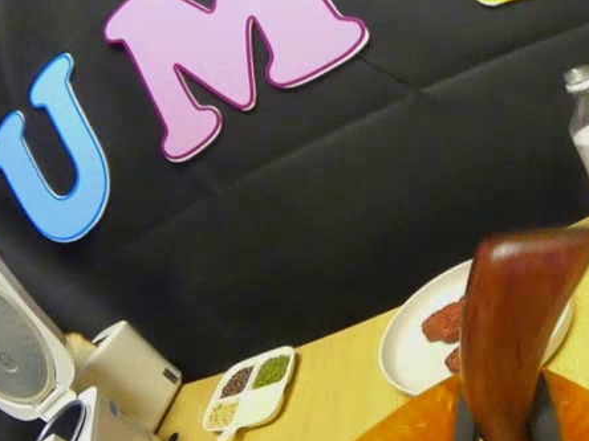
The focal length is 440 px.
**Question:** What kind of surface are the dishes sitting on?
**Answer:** A light wooden tabletop

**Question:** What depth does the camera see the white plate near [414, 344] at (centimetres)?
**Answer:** 41.2cm

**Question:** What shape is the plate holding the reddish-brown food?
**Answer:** Round

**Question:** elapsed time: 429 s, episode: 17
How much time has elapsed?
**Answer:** The elapsed time is 429 s.

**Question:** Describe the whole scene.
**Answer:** A tilted view shows a light wooden table in front of a black backdrop decorated with big colourful letters, including a blue U and a pink M. On the table are a divided dish of beans or grains, a white plate with reddish-brown pieces of food, and pale appliances at the left. A glossy brown handle-like object and orange gripper parts fill the lower right.

